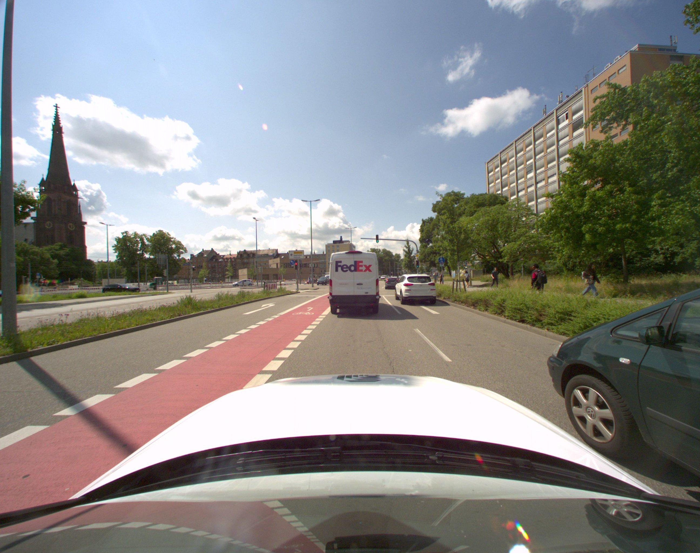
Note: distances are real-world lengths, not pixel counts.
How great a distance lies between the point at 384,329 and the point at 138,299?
23334 millimetres

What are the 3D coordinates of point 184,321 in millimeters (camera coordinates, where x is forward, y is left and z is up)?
(9302, 6047, -1621)

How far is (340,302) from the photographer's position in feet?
32.5

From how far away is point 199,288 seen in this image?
156 ft

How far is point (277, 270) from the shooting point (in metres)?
75.0

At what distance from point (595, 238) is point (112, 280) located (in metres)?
78.2

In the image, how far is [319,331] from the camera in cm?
738

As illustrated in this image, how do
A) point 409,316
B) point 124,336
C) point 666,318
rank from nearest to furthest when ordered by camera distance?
point 666,318 < point 124,336 < point 409,316

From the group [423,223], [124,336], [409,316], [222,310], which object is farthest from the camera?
[423,223]

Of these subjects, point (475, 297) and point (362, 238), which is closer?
point (475, 297)

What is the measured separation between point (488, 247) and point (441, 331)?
74.1 feet

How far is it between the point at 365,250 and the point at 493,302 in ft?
16.6

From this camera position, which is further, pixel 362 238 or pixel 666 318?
pixel 362 238

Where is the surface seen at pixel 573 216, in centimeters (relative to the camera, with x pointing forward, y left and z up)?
(1211, -1011, 265)

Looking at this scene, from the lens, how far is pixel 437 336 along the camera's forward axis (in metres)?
6.65

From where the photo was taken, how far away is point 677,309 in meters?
1.73

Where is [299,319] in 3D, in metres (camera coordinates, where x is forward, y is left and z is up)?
(9.45, 1.99, -1.59)

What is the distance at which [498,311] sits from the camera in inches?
367

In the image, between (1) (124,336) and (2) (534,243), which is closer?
(1) (124,336)

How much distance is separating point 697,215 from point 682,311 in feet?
48.8

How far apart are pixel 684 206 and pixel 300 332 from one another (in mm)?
16220

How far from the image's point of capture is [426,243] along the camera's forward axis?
64446mm

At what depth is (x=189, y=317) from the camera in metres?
9.96
